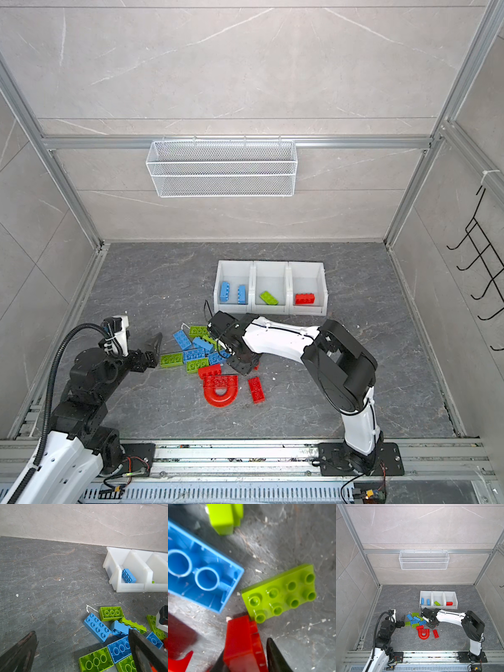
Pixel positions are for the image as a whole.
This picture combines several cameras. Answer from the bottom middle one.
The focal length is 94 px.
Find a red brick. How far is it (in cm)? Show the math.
Location: (239, 634)
Edge pixels: (223, 651), (261, 642)
Apparent size = √((261 − 223)² + (651 − 642)²) = 39 px
Real size ≈ 2.7 cm
Depth = focal length × real size / apparent size = 94 × 2.7 / 39 = 6.5 cm
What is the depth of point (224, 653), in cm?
6.1
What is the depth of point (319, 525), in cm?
7.8
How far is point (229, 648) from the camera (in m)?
0.06
